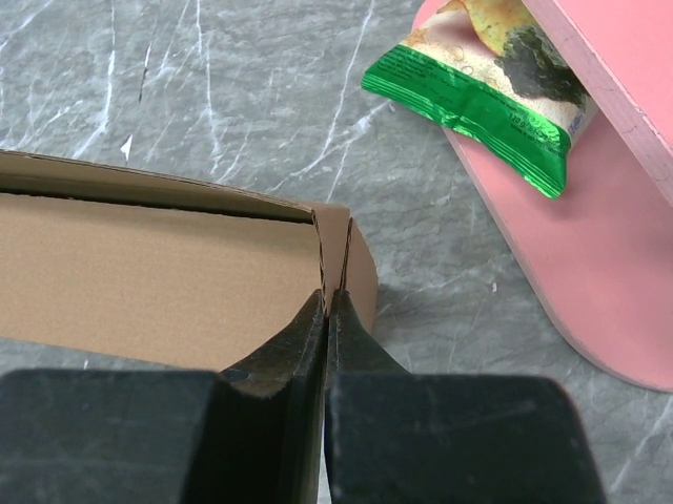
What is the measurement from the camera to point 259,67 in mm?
415

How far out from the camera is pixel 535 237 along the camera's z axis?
0.306 meters

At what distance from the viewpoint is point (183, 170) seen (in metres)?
0.390

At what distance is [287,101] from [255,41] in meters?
0.085

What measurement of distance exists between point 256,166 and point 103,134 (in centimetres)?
16.8

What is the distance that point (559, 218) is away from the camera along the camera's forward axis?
1.010 ft

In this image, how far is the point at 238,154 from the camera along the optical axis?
0.389 m

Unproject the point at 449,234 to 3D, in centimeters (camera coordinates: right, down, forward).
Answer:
(8.7, -1.3, 34.4)

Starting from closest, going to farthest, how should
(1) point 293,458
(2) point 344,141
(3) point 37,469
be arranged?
(3) point 37,469
(1) point 293,458
(2) point 344,141

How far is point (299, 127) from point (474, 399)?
382mm

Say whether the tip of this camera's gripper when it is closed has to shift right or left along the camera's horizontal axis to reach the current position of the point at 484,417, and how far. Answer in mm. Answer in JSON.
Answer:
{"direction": "right", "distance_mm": 16}

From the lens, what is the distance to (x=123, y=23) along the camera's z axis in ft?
1.485

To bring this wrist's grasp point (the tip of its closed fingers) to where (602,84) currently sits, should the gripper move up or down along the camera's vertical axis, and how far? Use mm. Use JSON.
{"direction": "up", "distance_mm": 83}

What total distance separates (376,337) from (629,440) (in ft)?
0.623

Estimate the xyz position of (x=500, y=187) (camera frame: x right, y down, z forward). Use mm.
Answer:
(120, -48, 319)

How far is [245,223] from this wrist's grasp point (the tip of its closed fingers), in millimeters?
45

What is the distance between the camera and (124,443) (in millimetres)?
31

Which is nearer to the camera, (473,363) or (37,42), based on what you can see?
(473,363)

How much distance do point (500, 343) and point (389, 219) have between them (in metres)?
0.132

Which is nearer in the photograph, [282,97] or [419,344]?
[419,344]

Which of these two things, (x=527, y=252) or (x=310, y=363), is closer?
(x=310, y=363)

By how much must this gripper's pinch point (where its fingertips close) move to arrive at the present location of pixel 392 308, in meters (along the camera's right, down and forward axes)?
(0.044, 0.028, 0.183)

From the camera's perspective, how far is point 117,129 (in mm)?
413

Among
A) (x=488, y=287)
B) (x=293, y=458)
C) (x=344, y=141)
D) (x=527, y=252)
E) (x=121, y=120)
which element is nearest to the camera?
(x=293, y=458)

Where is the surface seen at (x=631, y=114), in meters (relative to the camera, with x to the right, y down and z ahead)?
(0.107, -0.051, 0.153)

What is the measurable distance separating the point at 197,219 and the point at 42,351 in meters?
0.299

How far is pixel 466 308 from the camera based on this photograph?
325 mm
